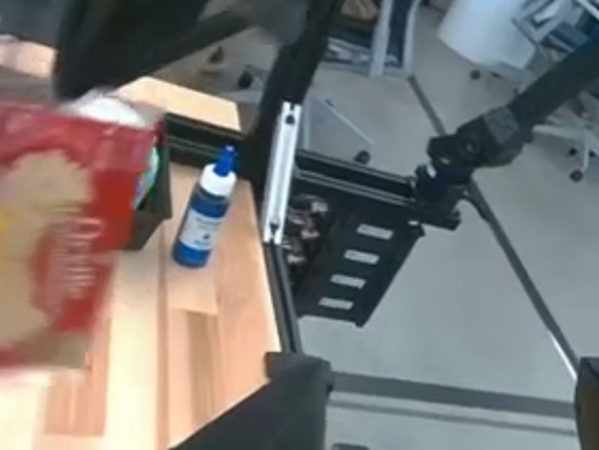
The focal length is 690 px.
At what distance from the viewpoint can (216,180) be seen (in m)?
0.614

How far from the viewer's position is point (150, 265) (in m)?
0.641

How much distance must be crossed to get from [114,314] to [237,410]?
0.515 metres

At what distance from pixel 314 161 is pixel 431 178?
15.2cm

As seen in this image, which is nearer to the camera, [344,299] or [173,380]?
[173,380]

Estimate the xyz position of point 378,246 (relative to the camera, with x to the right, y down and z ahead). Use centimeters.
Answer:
(10.5, 2.8, 89.8)

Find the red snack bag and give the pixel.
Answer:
[20, 242]

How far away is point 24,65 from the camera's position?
2.756ft

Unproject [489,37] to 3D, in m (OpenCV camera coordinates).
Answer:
(1.349, -1.329, 4.831)

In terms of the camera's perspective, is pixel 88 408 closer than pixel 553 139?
Yes

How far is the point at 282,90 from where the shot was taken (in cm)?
76.2

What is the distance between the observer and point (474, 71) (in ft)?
16.408

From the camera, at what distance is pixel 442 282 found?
2.513m

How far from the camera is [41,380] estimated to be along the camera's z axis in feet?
1.645

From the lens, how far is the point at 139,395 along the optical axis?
1.707 ft

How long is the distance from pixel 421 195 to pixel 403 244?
68mm

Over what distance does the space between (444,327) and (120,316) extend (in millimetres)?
1842

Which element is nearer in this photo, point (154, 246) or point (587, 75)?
point (154, 246)
